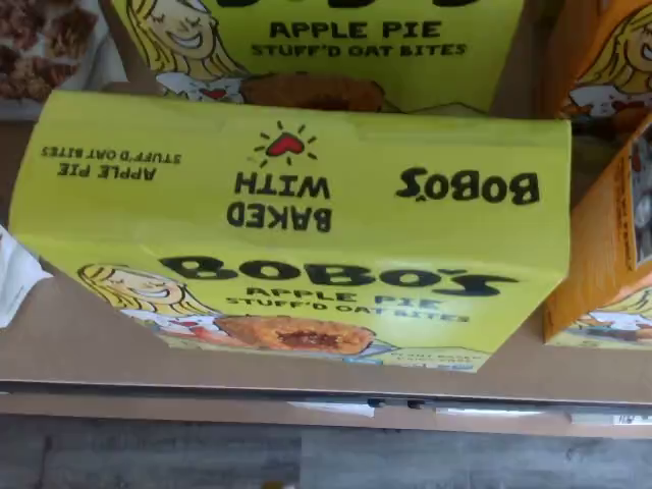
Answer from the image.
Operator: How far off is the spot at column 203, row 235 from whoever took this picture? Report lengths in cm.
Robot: 16.9 centimeters.
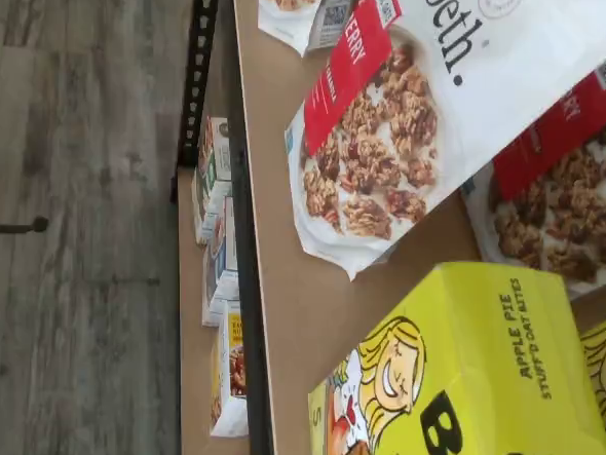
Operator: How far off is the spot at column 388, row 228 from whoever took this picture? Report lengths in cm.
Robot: 32.9 centimeters.
